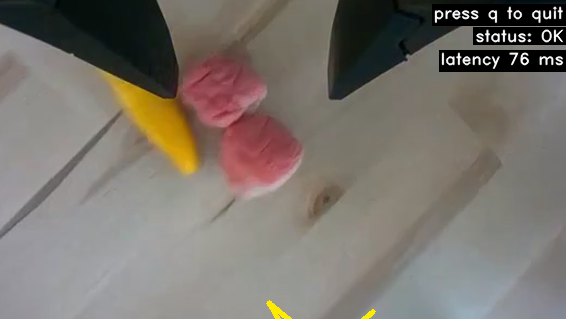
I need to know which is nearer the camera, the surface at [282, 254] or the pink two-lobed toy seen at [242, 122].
the pink two-lobed toy seen at [242, 122]
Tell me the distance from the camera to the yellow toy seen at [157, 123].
around 5.1 in
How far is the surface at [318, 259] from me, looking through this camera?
around 5.9 in
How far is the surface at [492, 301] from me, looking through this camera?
around 6.2 in
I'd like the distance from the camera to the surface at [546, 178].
around 6.1 in
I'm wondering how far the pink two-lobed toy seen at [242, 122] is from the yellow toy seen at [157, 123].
around 1.3 in
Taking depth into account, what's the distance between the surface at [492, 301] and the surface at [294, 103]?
around 4.9 in
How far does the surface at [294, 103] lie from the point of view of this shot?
around 5.6 in
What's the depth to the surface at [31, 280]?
around 5.6 in
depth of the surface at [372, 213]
around 5.9 in
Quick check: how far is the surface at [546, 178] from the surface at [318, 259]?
around 4.2 in
